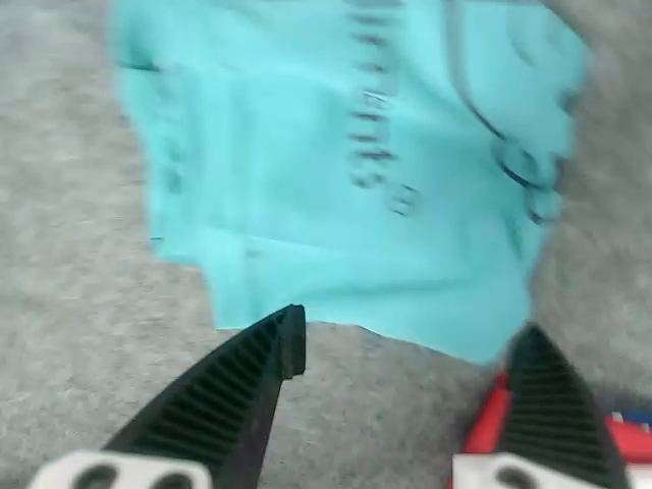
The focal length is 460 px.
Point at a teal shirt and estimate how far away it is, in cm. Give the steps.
Pixel: (336, 152)
Edge pixels: (148, 181), (554, 181)
Span in the image = 554 - 148 = 406 px
Actual span ≈ 18.3 cm
Depth = focal length * actual span / span in the image = 460 * 18.3 / 406 = 20.7 cm
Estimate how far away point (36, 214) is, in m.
0.210
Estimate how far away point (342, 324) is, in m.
0.233
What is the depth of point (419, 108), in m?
0.198
